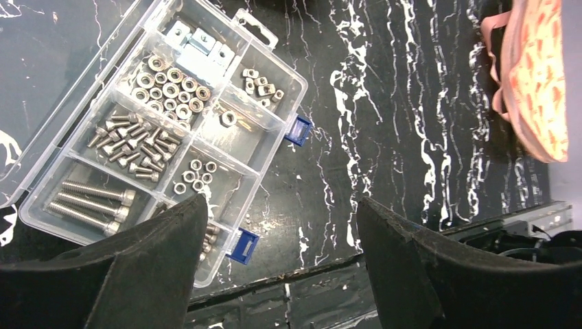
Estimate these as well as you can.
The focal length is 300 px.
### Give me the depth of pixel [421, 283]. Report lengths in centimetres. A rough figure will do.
8 cm or so.

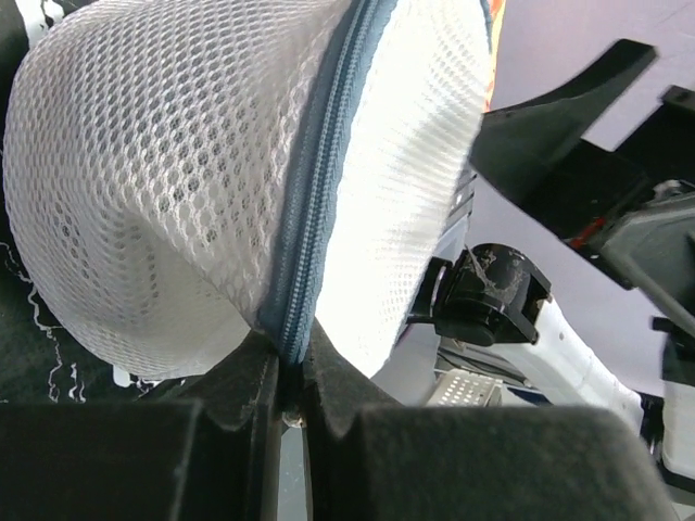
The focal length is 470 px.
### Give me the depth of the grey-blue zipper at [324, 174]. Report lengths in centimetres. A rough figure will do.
10 cm or so.

